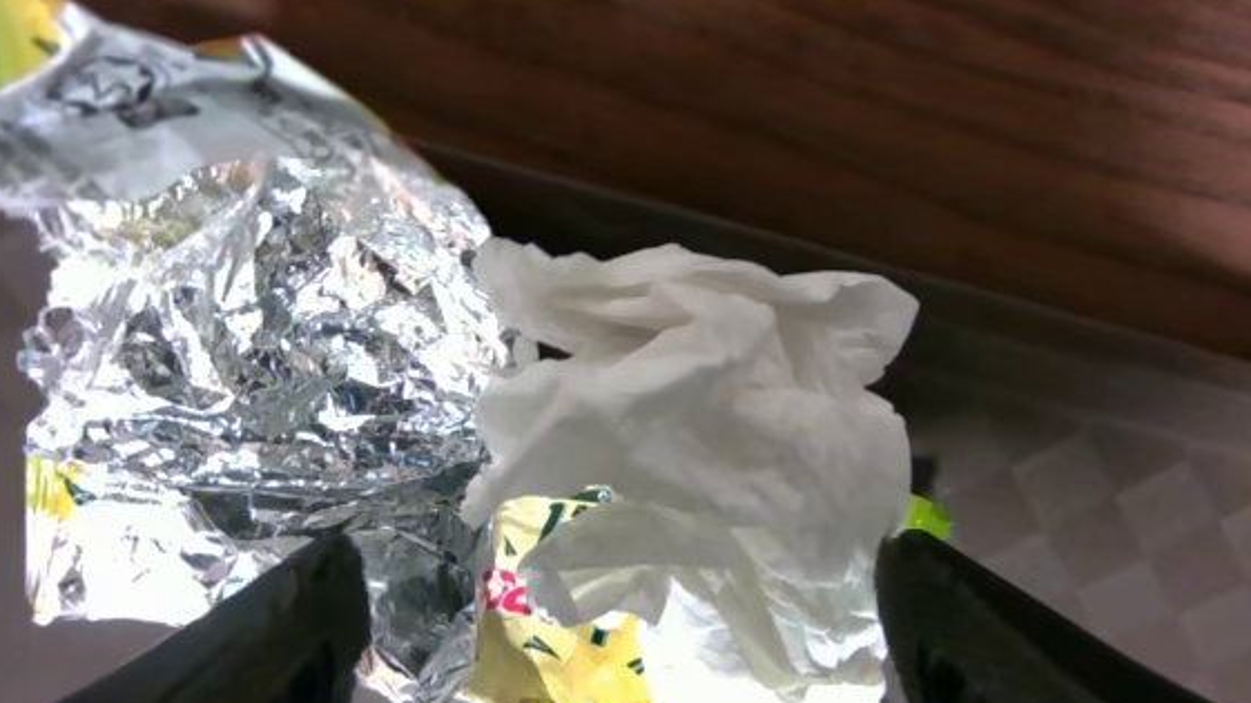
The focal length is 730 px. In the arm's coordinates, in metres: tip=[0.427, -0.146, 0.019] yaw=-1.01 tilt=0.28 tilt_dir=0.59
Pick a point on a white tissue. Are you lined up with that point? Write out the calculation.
White tissue: pixel (708, 411)
Spot straight below the gripper: (610, 573)
Offset right in the image ≈ 0.011 m
Offset up in the image ≈ 0.025 m
Image right, in the arm's axes = (cos(yaw), sin(yaw)) = (cos(-1.01), sin(-1.01)) = (0.532, -0.847)
Image up, in the arm's axes = (-sin(yaw), cos(yaw)) = (0.847, 0.532)
Move = offset right × image right + offset up × image up = 0.011 × (0.532, -0.847) + 0.025 × (0.847, 0.532) = (0.027, 0.004) m
Goal = tip + move = (0.427, -0.146) + (0.027, 0.004) = (0.454, -0.142) m
Distance to move = √(0.027² + 0.004²) = 0.027 m
Lined up (within 0.02 m)? 0.027 ≥ 0.02, so no
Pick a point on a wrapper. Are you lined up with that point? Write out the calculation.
Wrapper: pixel (262, 355)
Spot straight below the gripper: (610, 573)
Offset right in the image ≈ -0.045 m
Offset up in the image ≈ 0.028 m
Image right, in the arm's axes = (cos(yaw), sin(yaw)) = (cos(-1.01), sin(-1.01)) = (0.532, -0.847)
Image up, in the arm's axes = (-sin(yaw), cos(yaw)) = (0.847, 0.532)
Move = offset right × image right + offset up × image up = -0.045 × (0.532, -0.847) + 0.028 × (0.847, 0.532) = (0.000, 0.053) m
Goal = tip + move = (0.427, -0.146) + (0.000, 0.053) = (0.427, -0.093) m
Distance to move = √(0.000² + 0.053²) = 0.053 m
Lined up (within 0.02 m)? 0.053 ≥ 0.02, so no
